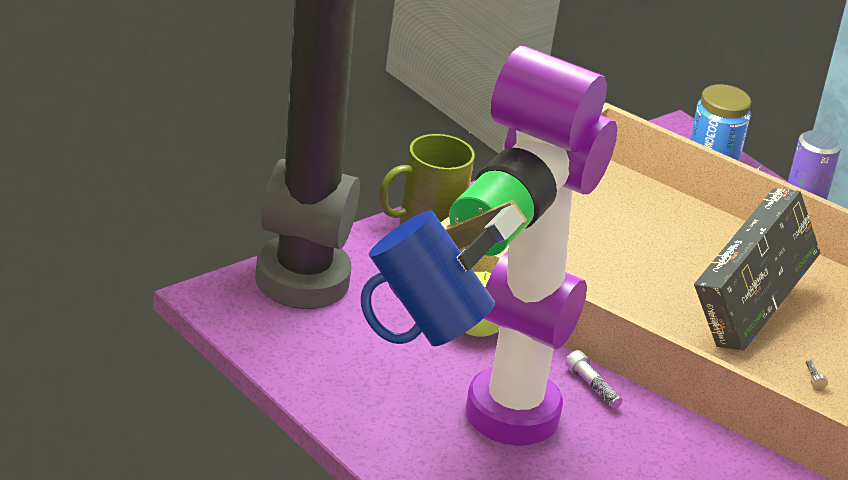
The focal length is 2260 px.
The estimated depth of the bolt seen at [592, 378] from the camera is 8.3 ft.
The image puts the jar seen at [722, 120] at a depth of 9.4 ft.
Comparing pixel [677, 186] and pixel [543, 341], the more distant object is pixel [677, 186].
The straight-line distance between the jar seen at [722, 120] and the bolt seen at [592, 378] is 1.6 ft.
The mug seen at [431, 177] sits 8.8 ft from the camera.
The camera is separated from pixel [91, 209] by 14.4 ft.
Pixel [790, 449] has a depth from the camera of 8.1 ft.
